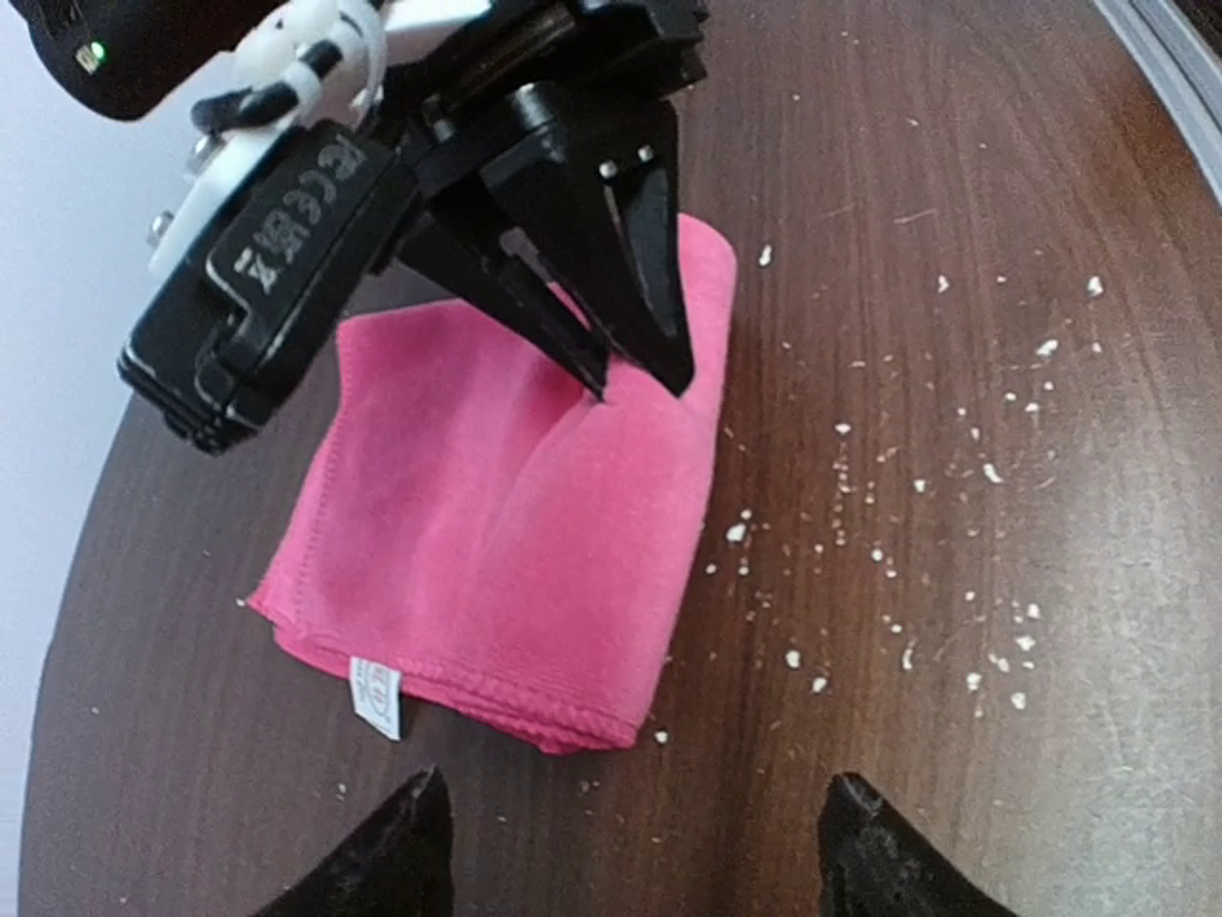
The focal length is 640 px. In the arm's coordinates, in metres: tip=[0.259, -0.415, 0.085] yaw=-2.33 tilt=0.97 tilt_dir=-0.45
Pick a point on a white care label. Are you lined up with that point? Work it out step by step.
White care label: at (375, 682)
Going straight down, the gripper lands at: (746, 799)
Offset right in the image ≈ -0.121 m
Offset up in the image ≈ 0.034 m
Image right, in the arm's axes = (cos(yaw), sin(yaw)) = (cos(-2.33), sin(-2.33)) = (-0.688, -0.725)
Image up, in the arm's axes = (-sin(yaw), cos(yaw)) = (0.725, -0.688)
Move = offset right × image right + offset up × image up = -0.121 × (-0.688, -0.725) + 0.034 × (0.725, -0.688) = (0.108, 0.064) m
Target = tip + move = (0.259, -0.415) + (0.108, 0.064) = (0.367, -0.351) m
Distance to move = √(0.108² + 0.064²) = 0.126 m
Lined up (within 0.02 m)? 0.126 ≥ 0.02, so no
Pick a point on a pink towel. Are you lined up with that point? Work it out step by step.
Pink towel: at (485, 581)
Going straight down, the gripper lands at: (746, 799)
Offset right in the image ≈ -0.045 m
Offset up in the image ≈ 0.049 m
Image right, in the arm's axes = (cos(yaw), sin(yaw)) = (cos(-2.33), sin(-2.33)) = (-0.688, -0.725)
Image up, in the arm's axes = (-sin(yaw), cos(yaw)) = (0.725, -0.688)
Move = offset right × image right + offset up × image up = -0.045 × (-0.688, -0.725) + 0.049 × (0.725, -0.688) = (0.066, -0.001) m
Target = tip + move = (0.259, -0.415) + (0.066, -0.001) = (0.325, -0.416) m
Distance to move = √(0.066² + (-0.001)²) = 0.066 m
Lined up (within 0.02 m)? 0.066 ≥ 0.02, so no
